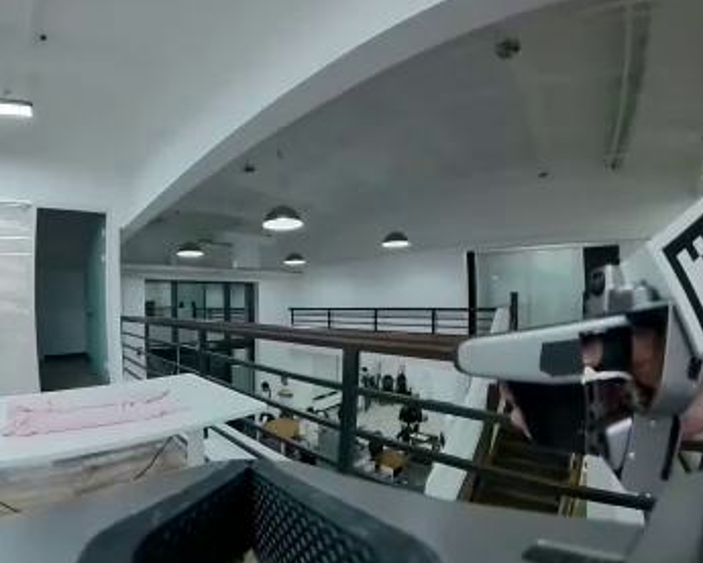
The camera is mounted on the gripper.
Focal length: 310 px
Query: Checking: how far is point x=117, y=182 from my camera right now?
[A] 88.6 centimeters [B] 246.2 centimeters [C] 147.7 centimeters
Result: [B] 246.2 centimeters
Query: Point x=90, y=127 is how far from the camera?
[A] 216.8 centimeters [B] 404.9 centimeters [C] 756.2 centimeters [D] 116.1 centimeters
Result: [A] 216.8 centimeters
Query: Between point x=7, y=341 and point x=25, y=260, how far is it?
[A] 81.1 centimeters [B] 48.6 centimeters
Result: [A] 81.1 centimeters
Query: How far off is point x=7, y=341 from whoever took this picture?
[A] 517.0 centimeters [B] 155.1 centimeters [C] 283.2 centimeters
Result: [B] 155.1 centimeters
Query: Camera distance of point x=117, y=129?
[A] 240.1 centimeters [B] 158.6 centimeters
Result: [A] 240.1 centimeters
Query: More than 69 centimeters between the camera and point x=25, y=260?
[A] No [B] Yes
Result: [B] Yes
